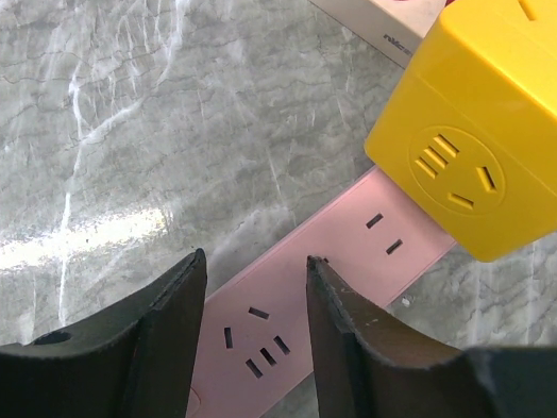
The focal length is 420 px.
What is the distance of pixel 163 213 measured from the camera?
0.569 feet

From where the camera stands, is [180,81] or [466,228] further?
[180,81]

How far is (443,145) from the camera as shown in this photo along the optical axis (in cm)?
11.4

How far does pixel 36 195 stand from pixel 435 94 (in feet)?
0.496

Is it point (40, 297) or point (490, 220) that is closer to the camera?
point (490, 220)

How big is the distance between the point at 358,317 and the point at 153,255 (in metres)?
0.107

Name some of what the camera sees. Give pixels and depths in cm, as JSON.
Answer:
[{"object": "pink power strip", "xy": [284, 319], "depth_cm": 15.1}, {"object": "plug", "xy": [507, 105], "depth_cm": 9.6}]

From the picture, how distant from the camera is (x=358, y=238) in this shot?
157 millimetres

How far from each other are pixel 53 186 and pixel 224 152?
0.233 ft

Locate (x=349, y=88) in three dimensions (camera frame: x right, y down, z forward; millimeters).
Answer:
(33, -56, 195)

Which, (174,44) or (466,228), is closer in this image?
(466,228)

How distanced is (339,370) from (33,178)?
0.483 ft

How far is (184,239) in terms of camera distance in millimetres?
174

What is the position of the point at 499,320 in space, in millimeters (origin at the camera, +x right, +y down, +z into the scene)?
(105, 53, 197)

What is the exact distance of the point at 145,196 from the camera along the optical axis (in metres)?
0.173

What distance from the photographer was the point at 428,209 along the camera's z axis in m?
0.133

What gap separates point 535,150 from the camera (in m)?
0.096

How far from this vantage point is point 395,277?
0.159 meters
